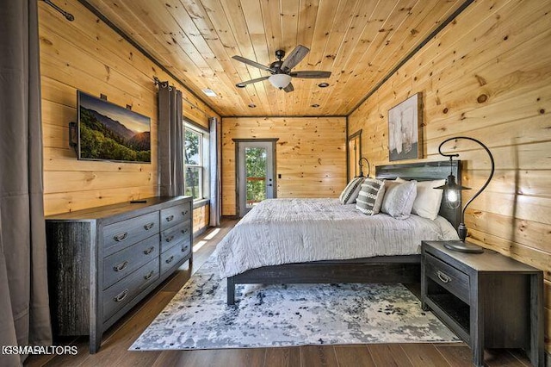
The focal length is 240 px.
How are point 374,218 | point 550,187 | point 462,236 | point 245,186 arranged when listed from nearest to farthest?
1. point 550,187
2. point 462,236
3. point 374,218
4. point 245,186

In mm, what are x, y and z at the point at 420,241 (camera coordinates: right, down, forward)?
(1322, 530, 2160)

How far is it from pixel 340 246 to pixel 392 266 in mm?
526

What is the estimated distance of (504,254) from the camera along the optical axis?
5.81 ft

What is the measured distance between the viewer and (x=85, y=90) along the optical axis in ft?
6.89

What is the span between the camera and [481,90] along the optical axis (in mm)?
1968

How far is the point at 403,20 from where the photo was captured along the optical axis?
2.31 meters

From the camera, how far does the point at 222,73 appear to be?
3.51 m

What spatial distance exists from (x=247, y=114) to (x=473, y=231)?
504 cm

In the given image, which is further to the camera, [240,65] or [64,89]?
[240,65]

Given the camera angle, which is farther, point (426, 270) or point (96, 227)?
point (426, 270)

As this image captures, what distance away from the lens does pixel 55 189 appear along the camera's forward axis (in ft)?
5.94

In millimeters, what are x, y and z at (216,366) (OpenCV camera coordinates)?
(-374, 1159, 1502)

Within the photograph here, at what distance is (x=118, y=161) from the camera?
92.8 inches

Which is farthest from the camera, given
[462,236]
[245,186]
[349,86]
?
[245,186]

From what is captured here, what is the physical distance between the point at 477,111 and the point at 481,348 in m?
1.78

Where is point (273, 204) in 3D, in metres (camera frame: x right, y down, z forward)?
(-0.03, 0.30, 3.38)

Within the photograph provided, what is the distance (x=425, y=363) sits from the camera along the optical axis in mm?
1513

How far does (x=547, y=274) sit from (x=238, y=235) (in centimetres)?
216

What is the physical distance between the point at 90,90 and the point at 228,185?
167 inches

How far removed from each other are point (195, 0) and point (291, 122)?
14.0 ft

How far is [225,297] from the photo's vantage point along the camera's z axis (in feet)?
7.63

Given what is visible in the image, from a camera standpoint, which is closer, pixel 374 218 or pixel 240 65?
pixel 374 218
